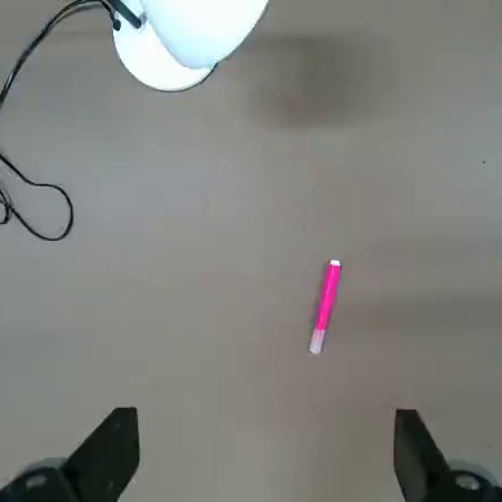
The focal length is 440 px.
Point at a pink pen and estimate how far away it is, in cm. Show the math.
Pixel: (333, 268)
Edges: (315, 354), (336, 260)
Span in pixels = sqrt((336 - 315)^2 + (354 - 260)^2) = 96 px
Actual span: about 13.4 cm
Distance = focal length * actual span / span in pixels = 440 * 13.4 / 96 = 61.4 cm
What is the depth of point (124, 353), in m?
0.616
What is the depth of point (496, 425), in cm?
62.6
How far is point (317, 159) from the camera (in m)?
0.577
